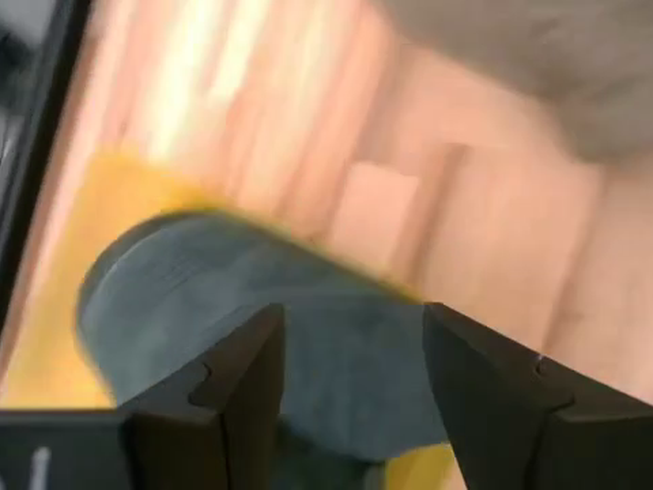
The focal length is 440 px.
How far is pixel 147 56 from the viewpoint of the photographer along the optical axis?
33.1 centimetres

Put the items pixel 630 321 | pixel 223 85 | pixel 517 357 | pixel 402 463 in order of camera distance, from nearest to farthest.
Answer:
pixel 517 357, pixel 630 321, pixel 402 463, pixel 223 85

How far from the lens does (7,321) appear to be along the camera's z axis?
0.363m

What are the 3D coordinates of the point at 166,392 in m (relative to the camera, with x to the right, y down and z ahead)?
(-0.024, 0.022, 0.064)

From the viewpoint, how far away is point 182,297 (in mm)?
221

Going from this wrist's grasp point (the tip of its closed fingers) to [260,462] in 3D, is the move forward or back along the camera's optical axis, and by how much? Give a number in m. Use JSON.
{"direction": "back", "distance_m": 0.030}

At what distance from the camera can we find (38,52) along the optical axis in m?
0.343

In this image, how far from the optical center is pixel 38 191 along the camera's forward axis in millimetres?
357

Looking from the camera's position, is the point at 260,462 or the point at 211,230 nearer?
the point at 260,462

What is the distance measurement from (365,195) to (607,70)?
5.71 inches

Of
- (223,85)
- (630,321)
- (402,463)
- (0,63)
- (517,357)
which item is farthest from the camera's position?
(0,63)

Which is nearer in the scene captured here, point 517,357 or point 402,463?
point 517,357

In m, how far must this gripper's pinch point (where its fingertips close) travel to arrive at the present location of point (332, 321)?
0.082

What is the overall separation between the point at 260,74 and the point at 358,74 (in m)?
0.069

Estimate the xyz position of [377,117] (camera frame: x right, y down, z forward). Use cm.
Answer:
(3.1, -7.9, 27.4)

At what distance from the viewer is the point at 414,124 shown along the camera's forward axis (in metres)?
0.266

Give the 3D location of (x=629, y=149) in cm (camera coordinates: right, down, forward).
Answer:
(15.8, -5.0, 23.2)

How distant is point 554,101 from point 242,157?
0.631ft

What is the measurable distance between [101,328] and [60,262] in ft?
0.477

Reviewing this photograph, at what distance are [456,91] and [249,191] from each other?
0.144m

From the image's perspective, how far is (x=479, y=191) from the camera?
0.253 m

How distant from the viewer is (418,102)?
26.7cm

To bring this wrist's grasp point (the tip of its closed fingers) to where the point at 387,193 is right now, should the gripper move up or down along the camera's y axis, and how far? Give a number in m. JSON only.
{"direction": "up", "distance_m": 0.051}

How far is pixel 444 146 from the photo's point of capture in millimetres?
261

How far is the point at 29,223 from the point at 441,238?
1.086ft

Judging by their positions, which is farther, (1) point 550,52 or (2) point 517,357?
(1) point 550,52

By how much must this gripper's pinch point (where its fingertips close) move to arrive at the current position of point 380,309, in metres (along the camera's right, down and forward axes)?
(0.016, 0.008, 0.085)
